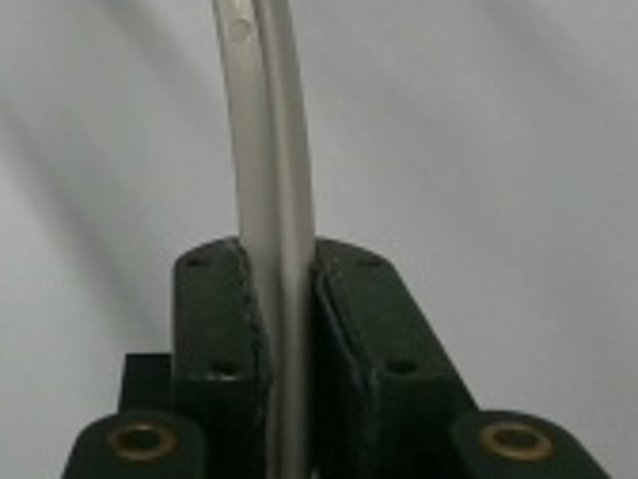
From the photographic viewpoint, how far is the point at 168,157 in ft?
0.645

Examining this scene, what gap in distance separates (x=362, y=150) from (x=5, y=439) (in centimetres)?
10.5

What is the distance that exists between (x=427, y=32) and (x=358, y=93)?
2.5 centimetres

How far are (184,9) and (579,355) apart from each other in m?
0.127

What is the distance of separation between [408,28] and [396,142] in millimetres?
33

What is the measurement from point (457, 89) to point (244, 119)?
12.2 centimetres

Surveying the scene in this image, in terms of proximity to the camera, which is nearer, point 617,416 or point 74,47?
point 617,416

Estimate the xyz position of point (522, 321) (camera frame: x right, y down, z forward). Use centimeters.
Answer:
(4.3, 1.8, 18.6)

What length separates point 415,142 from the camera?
0.660ft

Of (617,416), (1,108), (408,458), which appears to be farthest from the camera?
(1,108)

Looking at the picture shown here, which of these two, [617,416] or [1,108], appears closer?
[617,416]

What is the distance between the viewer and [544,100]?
0.207 m

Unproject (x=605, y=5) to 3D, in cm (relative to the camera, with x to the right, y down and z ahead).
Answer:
(7.0, -5.8, 21.8)

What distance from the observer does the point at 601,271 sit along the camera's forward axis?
0.628ft

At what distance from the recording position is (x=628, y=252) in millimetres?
193

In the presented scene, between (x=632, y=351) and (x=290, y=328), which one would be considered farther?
(x=632, y=351)

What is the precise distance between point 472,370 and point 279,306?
100 mm

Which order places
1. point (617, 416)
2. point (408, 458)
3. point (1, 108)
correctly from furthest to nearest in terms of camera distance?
point (1, 108), point (617, 416), point (408, 458)

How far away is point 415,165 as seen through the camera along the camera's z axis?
19.9 cm

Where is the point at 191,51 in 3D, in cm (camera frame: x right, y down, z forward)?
(-3.3, -4.8, 20.8)

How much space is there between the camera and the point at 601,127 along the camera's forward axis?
205 millimetres

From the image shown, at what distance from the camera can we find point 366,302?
87 millimetres

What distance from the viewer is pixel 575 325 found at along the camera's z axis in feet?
0.611
